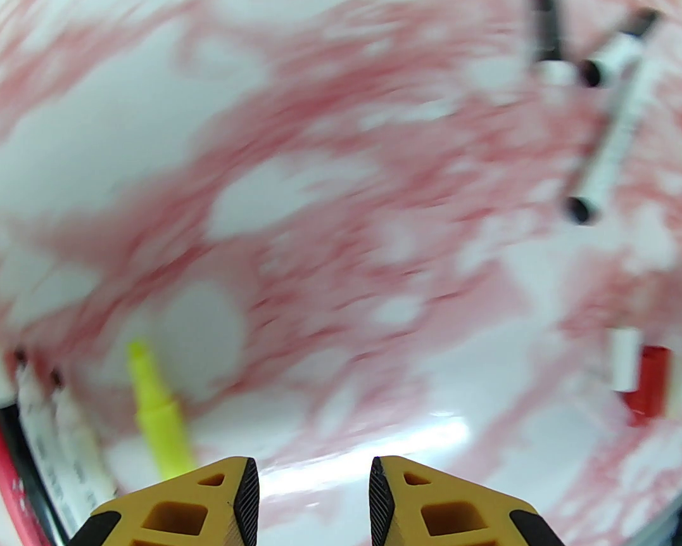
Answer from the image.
camera to the spot at pixel x=665, y=277 distance pls
In cm, please. Tell me briefly.
Approximately 19.3 centimeters.
If I'm looking through this camera, how far away is the spot at pixel x=522, y=219 (cm)? Tell me briefly.
17.4 centimeters from the camera.
Tell me which of the spot at pixel x=496, y=158 and the spot at pixel x=72, y=263 is more distant from the lens. Tell me briefly.
I'd go with the spot at pixel x=496, y=158.
What depth does the camera see the spot at pixel x=279, y=151 at (cm)? Tell me briefly.
Its depth is about 15.7 centimeters.
From this vantage point, how far off is the spot at pixel x=52, y=81 (cm)? Tell me briefly.
Close to 14.0 centimeters.
How far off is the spot at pixel x=432, y=281 from whoever took this picture (cm)? Tell me briefly.
Somewhere near 16.6 centimeters.
Tell me the distance between the spot at pixel x=496, y=158 and the spot at pixel x=432, y=281. In cm, please. Tell me briefly.
approx 6.2 centimeters
